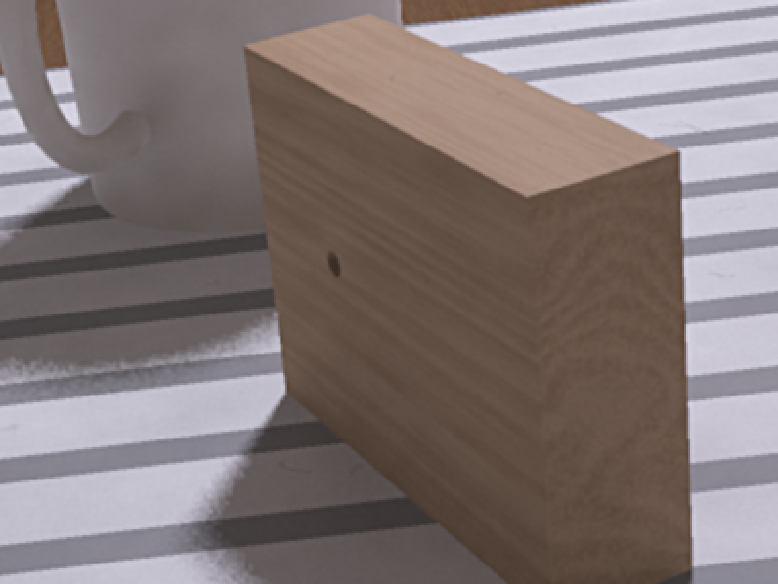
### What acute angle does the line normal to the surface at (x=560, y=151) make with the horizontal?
roughly 90 deg

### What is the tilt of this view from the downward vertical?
roughly 65 deg

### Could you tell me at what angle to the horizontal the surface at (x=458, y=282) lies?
roughly 90 deg

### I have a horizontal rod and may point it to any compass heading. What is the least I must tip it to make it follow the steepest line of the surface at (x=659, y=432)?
roughly 90 deg

